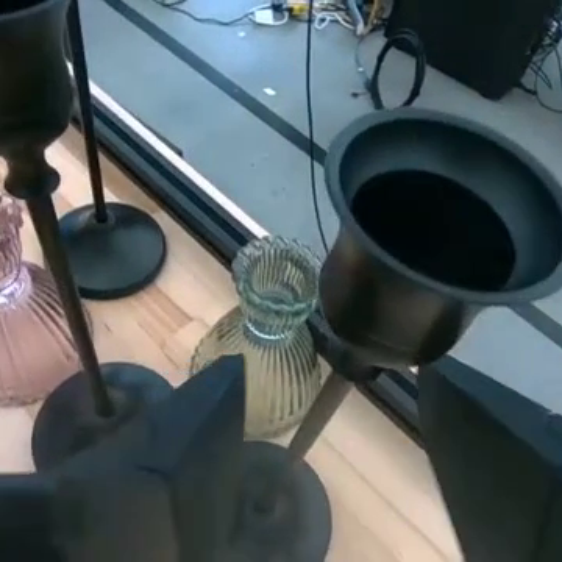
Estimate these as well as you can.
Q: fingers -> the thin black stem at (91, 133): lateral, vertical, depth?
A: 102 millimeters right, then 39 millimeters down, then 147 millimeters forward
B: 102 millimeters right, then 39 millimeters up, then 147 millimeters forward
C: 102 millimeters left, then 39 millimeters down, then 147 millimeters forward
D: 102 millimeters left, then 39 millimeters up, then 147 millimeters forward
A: D: 102 millimeters left, then 39 millimeters up, then 147 millimeters forward
